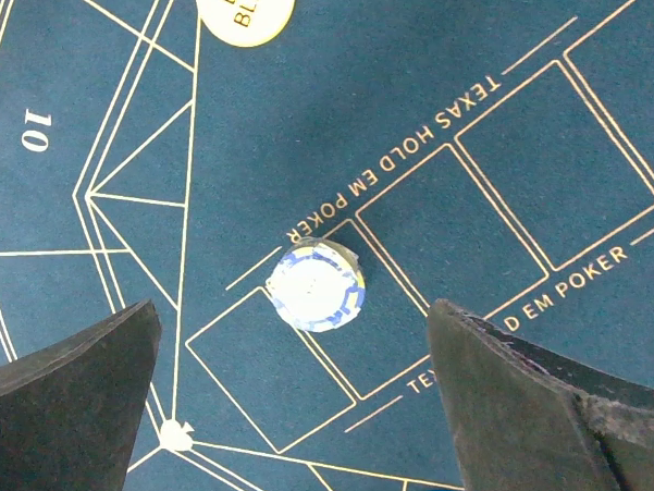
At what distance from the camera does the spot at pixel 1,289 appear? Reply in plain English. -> It's 27.7 cm away.
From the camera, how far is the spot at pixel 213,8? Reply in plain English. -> Close to 23.8 cm.
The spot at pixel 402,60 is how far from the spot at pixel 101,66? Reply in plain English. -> approx 16.2 cm
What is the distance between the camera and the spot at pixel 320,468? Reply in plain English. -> Close to 28.3 cm.
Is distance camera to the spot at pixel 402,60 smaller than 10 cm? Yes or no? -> No
